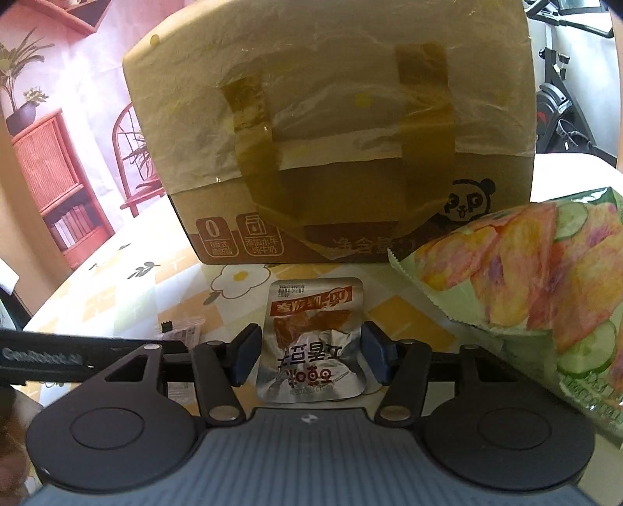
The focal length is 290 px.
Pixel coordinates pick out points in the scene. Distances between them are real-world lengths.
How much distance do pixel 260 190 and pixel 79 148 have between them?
930 mm

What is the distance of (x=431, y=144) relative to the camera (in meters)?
0.143

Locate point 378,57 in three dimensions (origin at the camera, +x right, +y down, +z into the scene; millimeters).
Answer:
(37, -110, 127)

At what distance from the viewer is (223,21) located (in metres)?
0.127

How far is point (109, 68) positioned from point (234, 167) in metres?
0.988

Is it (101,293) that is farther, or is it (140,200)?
(140,200)

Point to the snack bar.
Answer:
(183, 335)

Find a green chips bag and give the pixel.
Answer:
(526, 280)

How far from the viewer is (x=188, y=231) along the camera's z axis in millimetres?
253

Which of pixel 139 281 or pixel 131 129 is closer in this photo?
pixel 139 281

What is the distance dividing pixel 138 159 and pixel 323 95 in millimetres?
978

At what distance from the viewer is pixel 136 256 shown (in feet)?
1.123

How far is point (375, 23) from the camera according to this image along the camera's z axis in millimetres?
114

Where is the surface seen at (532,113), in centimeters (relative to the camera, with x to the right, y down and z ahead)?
(13.1, -8.7, 11.8)

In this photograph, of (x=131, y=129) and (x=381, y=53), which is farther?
(x=131, y=129)

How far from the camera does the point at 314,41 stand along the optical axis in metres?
0.128

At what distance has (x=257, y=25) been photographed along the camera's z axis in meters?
0.127

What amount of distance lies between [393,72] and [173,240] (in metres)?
0.321

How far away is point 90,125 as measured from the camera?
68.5 centimetres
